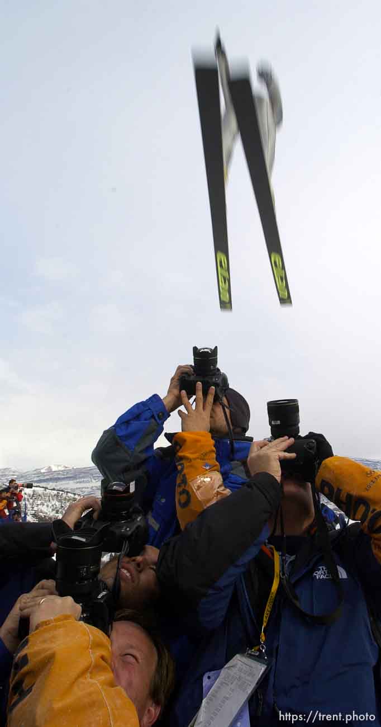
depth at the black ski seen at <214, 174> (meters)	4.05
the spot at <256, 166> depth (meters)	4.06
the spot at <198, 561> depth (from camera) (meters)	1.87
the spot at <209, 613> depth value (meters)	1.90
the spot at <304, 605> camera distance (meters)	2.00
